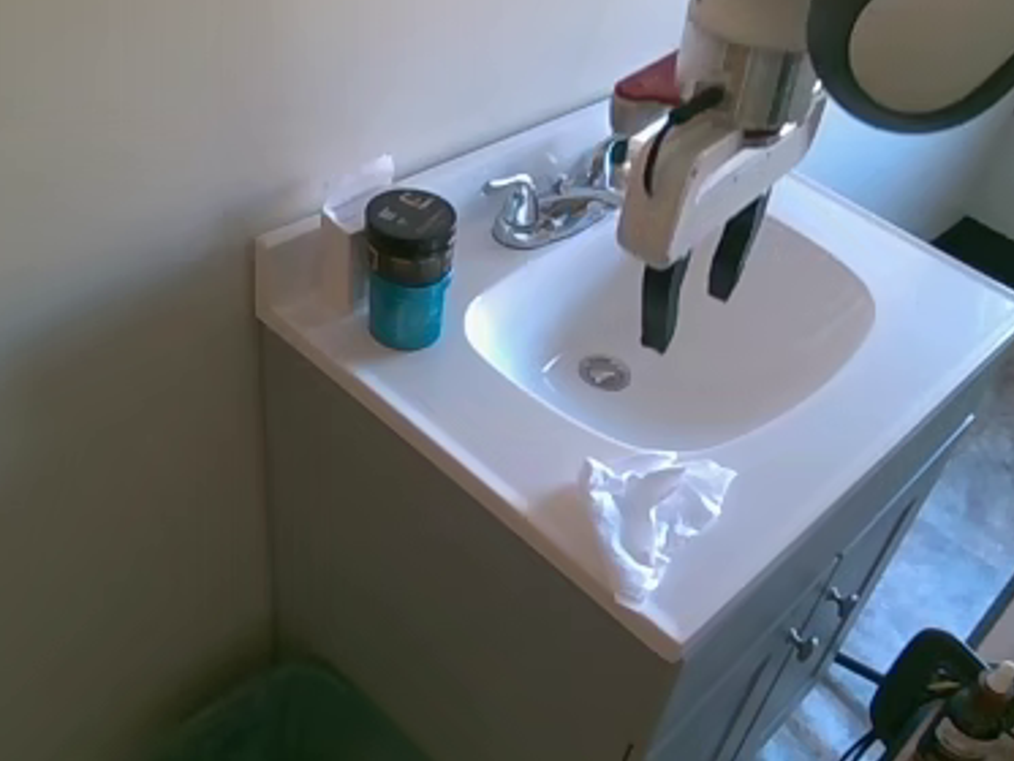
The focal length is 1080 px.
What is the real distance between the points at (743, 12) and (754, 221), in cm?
19.1
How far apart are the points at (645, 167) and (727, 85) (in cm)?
6.9
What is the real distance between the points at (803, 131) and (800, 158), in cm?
2.5
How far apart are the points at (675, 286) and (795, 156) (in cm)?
13.5
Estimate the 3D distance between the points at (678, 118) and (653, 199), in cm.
4.7
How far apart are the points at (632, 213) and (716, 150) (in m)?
0.06
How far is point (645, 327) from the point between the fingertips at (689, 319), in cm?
5.3
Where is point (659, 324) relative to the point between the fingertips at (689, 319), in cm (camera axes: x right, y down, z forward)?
-2.8, 0.7, -5.0
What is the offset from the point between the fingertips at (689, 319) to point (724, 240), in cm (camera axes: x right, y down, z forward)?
2.5, -5.6, -0.3
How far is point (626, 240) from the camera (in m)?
0.64
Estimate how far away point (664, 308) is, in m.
0.71
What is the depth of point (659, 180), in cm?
61.3
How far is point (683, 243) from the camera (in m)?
0.65
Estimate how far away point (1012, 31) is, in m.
0.48
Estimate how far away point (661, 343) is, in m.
0.73
